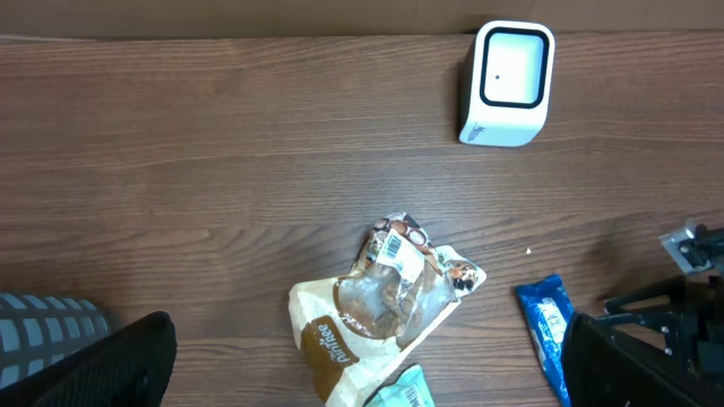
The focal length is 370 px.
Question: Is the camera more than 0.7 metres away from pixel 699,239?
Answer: no

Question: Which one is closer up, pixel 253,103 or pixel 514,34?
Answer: Closer: pixel 514,34

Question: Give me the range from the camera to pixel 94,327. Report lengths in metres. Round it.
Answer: Close to 0.35 metres.

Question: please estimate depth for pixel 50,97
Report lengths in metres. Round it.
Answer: 0.46 metres or so.

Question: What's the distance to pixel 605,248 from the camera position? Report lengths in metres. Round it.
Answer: Looks like 0.44 metres.

